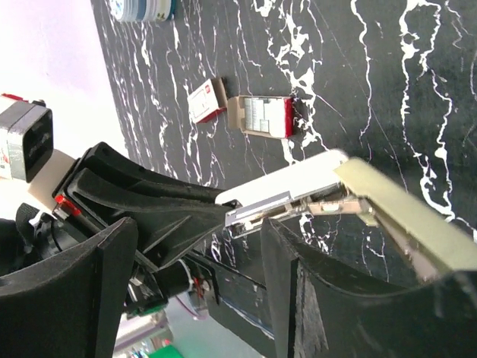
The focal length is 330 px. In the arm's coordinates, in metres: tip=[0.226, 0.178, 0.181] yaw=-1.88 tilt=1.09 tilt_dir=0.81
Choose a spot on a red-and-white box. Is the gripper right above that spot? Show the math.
Red-and-white box: pixel (207, 99)
Where the gripper would land: (355, 171)
Offset right in the picture ≈ -0.241 m
Offset up in the picture ≈ -0.008 m, after correcting for the viewing angle (in raw pixels, the point is above the landing spot)
Picture right, in the arm's axes = (cos(yaw), sin(yaw)) = (cos(-1.88), sin(-1.88)) = (-0.304, -0.953)
Picture up, in the arm's axes = (-sin(yaw), cos(yaw)) = (0.953, -0.304)
Move = offset right × picture right + offset up × picture up = -0.241 × (-0.304, -0.953) + (-0.008) × (0.953, -0.304) = (0.066, 0.232) m
Target = tip + move = (0.226, 0.178) + (0.066, 0.232) = (0.292, 0.410) m
Distance to move = √(0.066² + 0.232²) = 0.241 m
Lined up (within 0.02 m)? 0.241 ≥ 0.02, so no
